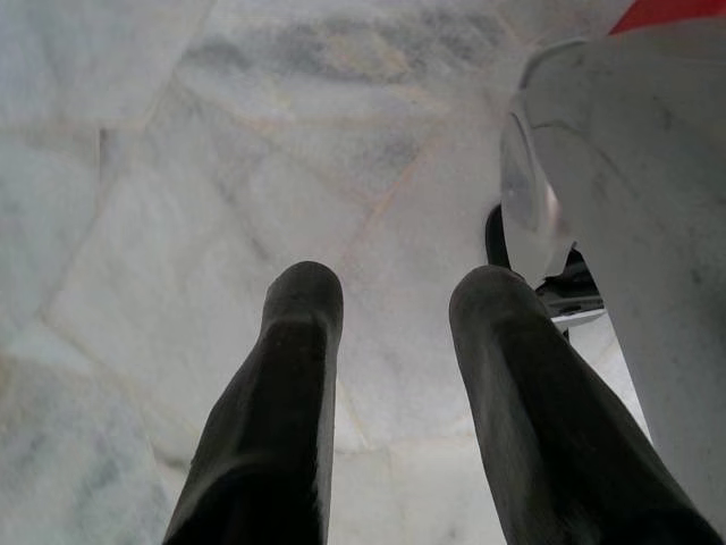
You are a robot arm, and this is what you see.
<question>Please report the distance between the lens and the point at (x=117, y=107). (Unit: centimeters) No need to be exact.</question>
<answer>59</answer>
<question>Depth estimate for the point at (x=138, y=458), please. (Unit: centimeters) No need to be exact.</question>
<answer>63</answer>
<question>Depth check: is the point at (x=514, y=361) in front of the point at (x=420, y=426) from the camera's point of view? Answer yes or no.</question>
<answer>yes</answer>
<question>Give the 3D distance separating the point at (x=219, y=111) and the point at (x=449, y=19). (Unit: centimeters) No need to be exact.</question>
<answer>30</answer>
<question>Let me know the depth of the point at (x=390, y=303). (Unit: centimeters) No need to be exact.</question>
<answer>56</answer>
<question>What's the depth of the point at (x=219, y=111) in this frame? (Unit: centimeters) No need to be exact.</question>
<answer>57</answer>
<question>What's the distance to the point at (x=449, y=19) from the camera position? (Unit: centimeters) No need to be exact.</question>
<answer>51</answer>
